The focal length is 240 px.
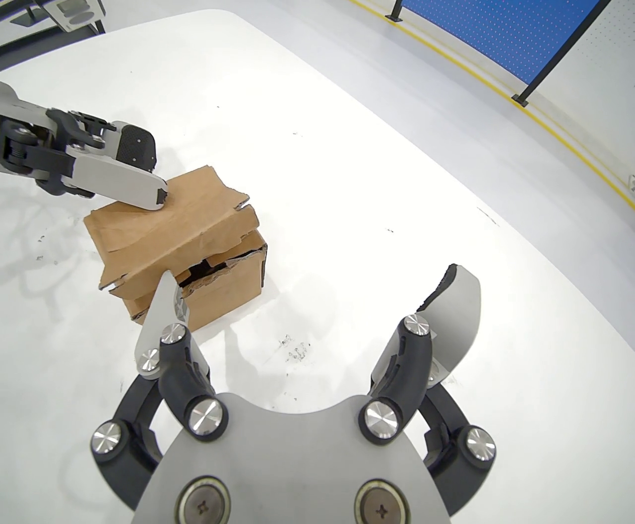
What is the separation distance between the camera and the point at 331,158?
0.304m

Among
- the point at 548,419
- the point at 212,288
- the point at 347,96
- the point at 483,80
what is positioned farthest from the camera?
the point at 483,80

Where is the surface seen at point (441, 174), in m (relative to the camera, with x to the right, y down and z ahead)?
(0.189, -0.114, 0.320)

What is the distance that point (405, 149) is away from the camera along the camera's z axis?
1.088 feet

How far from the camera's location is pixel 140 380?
80 mm

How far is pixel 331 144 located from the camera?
0.316 metres

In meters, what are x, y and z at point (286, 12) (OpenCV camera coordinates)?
(-0.131, -2.067, 1.895)

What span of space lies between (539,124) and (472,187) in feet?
3.984

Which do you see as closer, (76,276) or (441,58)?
(76,276)

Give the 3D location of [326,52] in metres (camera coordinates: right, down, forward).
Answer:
(0.169, -1.505, 1.687)

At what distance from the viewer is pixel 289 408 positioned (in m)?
0.186

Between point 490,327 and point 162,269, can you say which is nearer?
point 162,269

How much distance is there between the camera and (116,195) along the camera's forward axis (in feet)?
0.445

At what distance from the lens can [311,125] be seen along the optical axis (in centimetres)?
32.6

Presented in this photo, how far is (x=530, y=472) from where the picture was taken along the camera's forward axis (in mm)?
184

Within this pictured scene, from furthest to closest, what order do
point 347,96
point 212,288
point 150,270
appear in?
point 347,96 > point 212,288 > point 150,270

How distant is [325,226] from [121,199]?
0.581 ft

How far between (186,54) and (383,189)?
37.8 cm

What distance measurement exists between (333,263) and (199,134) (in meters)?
0.228

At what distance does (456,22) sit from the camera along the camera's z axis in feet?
5.864

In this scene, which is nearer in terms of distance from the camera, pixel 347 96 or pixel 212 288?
pixel 212 288

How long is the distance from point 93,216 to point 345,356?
0.674 ft

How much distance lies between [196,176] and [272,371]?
0.518 ft
